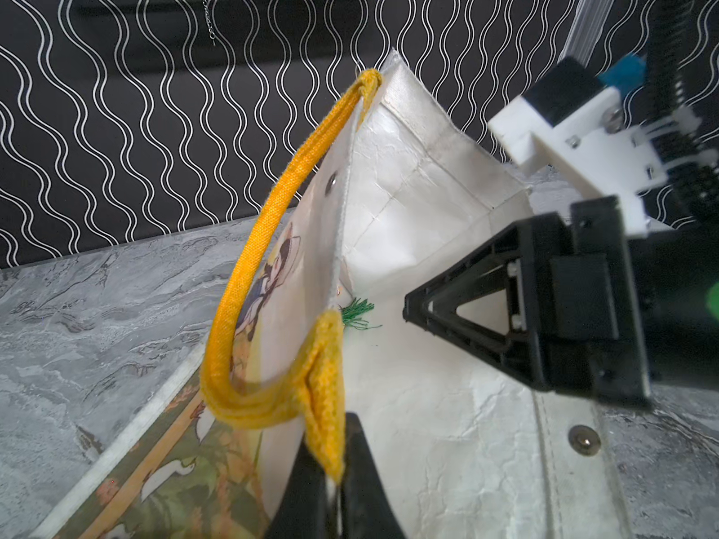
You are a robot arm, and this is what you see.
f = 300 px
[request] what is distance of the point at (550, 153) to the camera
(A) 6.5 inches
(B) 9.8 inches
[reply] A
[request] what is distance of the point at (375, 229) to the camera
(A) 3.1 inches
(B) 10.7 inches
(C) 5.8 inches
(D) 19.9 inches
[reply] B
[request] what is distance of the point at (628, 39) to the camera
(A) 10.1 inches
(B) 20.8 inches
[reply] B
